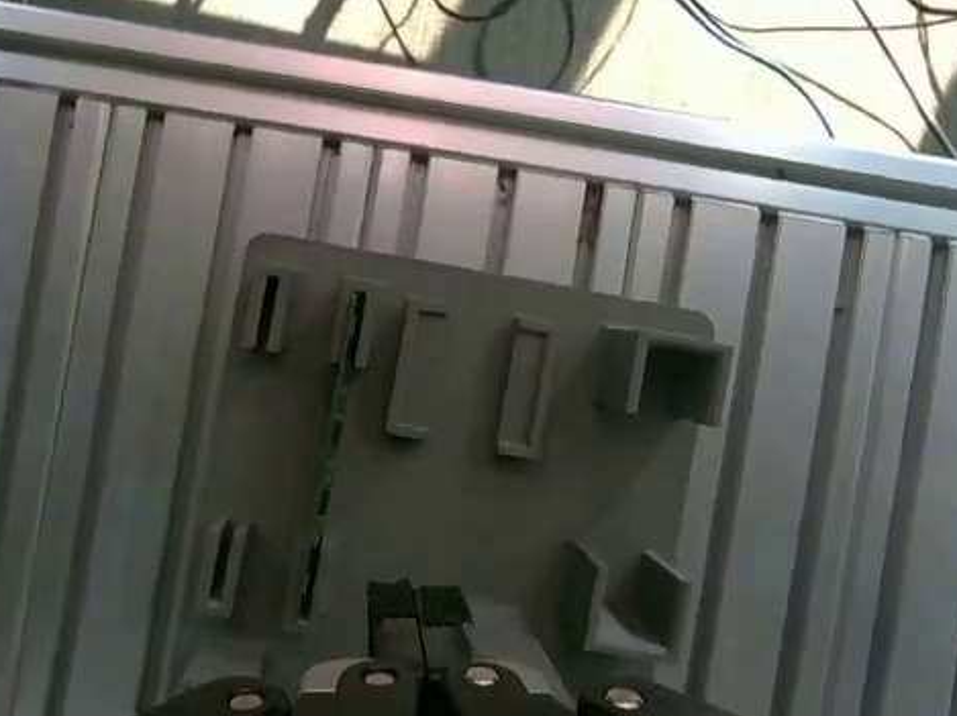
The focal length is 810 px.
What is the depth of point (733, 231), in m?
0.360
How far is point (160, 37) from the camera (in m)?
0.359
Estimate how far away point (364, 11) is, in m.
1.200
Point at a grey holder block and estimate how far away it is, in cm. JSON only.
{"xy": [664, 374], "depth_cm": 34.9}
